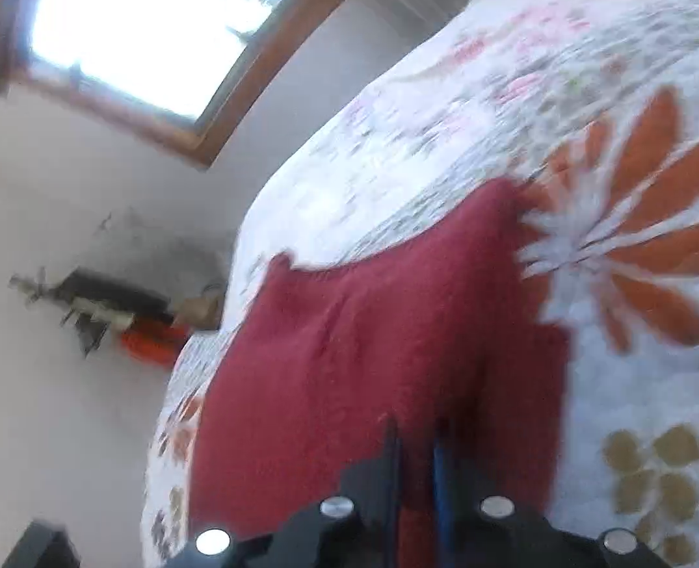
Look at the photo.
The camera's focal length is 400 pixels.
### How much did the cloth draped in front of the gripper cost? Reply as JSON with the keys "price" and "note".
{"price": null, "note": "The cloth's price can't be told from the photo."}

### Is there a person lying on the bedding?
No, nobody is visible on the bedding.

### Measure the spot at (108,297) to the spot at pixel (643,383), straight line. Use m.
2.51

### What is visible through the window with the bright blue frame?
The window frame is brown rather than bright blue, and the view through it is mostly washed out by bright light.

